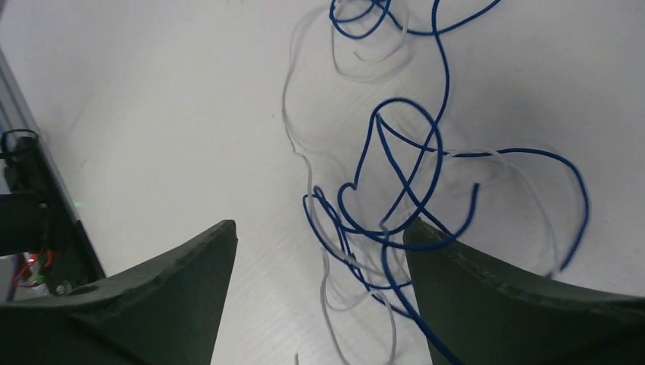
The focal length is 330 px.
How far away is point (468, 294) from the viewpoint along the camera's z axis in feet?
0.283

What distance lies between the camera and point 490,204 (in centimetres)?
16.5

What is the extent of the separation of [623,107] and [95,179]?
0.397m

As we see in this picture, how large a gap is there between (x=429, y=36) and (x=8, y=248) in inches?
16.69

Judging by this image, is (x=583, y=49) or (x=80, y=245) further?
(x=80, y=245)

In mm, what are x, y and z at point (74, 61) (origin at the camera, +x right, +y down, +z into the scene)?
(-253, -127, 331)

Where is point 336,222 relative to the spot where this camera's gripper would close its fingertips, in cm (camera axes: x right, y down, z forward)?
(1.0, 0.5, 5.4)

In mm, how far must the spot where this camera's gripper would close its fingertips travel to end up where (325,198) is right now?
58

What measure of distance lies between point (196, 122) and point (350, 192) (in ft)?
0.455

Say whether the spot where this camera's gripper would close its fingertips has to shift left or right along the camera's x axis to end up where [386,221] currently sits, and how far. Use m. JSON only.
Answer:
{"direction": "right", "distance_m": 0.038}

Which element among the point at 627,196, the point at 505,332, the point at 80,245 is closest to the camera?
the point at 505,332

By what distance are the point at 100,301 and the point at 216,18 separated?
0.235 meters

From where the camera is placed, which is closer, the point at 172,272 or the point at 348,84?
the point at 172,272

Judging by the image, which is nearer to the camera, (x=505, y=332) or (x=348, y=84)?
(x=505, y=332)

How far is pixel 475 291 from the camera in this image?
3.24 inches

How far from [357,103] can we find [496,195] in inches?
3.58

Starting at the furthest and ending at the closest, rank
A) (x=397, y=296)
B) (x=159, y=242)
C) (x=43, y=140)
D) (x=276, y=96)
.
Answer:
1. (x=43, y=140)
2. (x=159, y=242)
3. (x=276, y=96)
4. (x=397, y=296)

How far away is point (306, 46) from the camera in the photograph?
8.23 inches

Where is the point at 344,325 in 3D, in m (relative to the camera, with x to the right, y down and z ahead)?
(0.013, 0.087, 0.203)

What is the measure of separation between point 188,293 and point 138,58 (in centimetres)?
26.6

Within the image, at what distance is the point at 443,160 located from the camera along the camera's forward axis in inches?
6.85

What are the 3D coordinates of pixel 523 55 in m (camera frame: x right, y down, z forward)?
(0.096, -0.063, 0.156)

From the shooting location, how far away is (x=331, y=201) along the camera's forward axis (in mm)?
205

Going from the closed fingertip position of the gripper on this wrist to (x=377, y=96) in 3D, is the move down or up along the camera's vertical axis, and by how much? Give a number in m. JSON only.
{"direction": "up", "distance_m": 0.069}

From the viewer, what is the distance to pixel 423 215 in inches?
7.07

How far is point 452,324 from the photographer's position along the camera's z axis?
96 mm

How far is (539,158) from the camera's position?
0.507 ft
